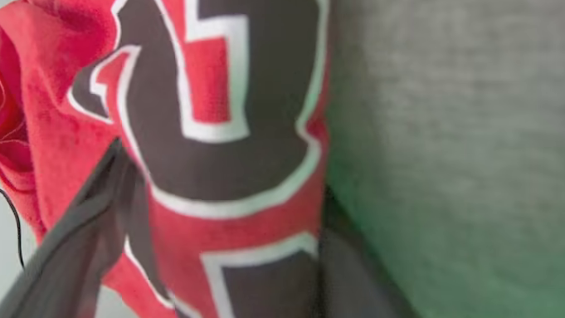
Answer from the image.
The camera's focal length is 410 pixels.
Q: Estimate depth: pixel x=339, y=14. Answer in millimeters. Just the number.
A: 72
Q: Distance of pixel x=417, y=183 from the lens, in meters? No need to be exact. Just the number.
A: 0.08
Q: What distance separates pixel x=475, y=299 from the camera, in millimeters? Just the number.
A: 77
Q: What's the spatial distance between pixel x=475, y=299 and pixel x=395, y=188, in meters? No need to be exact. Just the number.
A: 0.02
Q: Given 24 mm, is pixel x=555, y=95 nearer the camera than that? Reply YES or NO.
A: NO
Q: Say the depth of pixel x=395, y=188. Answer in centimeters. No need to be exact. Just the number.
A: 8
